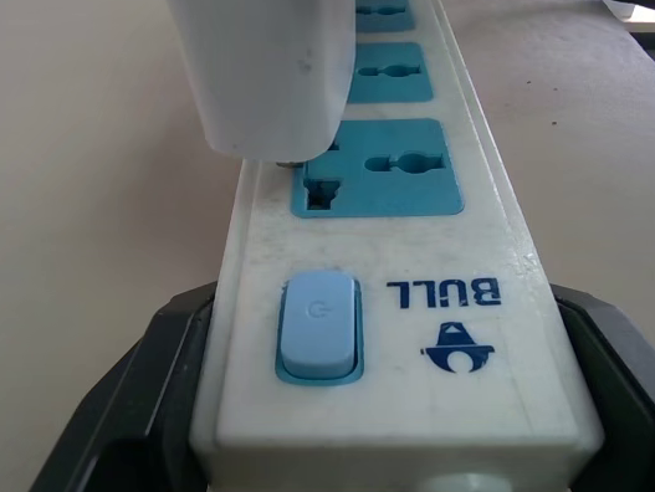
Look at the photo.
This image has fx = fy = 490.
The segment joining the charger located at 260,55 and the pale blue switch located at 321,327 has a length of 4.0 centimeters.
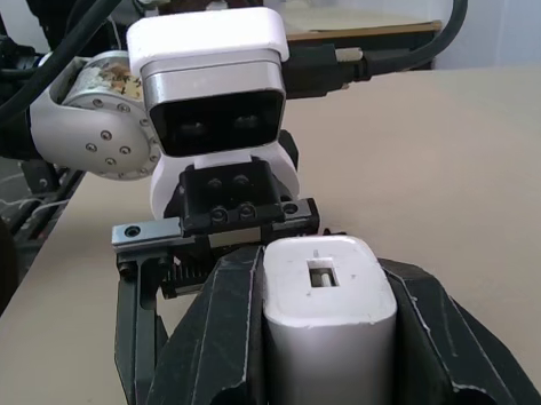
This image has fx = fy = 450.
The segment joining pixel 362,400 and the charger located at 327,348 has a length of 1.2 centimeters.
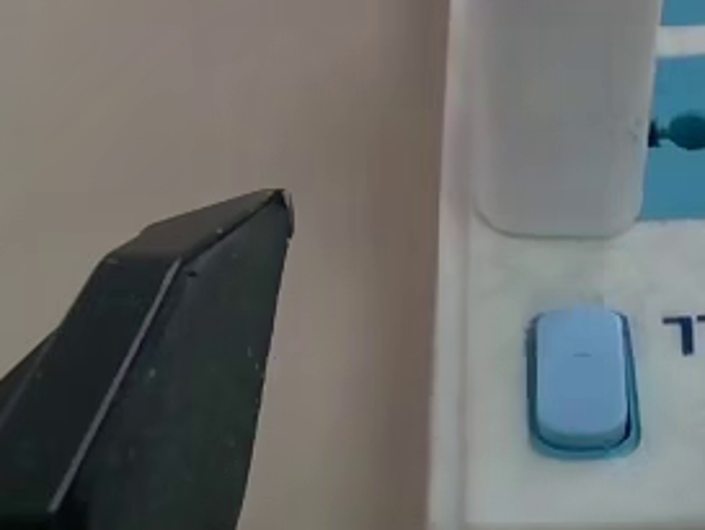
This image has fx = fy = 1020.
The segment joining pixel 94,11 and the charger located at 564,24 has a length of 14.3 centimeters.
